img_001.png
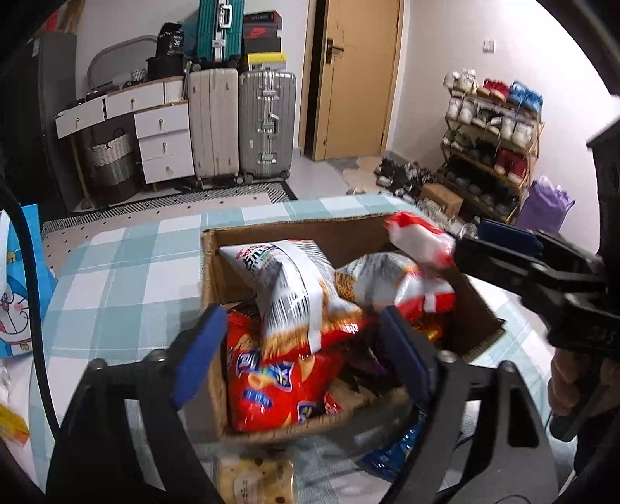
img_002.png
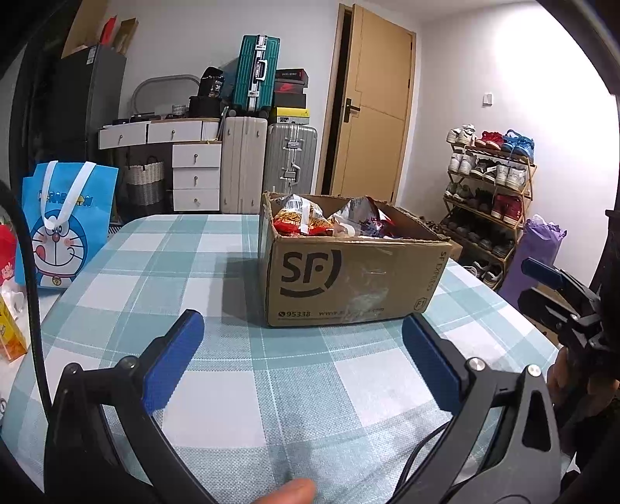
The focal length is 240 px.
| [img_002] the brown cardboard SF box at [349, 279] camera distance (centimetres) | 28 |
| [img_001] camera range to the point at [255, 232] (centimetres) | 25 |
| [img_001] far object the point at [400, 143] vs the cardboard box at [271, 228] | point at [400, 143] |
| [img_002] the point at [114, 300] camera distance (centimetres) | 27 |
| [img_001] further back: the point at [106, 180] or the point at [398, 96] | point at [398, 96] |
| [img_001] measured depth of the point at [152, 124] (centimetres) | 133 |
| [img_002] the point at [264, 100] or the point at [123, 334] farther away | point at [264, 100] |
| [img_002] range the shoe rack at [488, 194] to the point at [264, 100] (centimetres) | 211 |
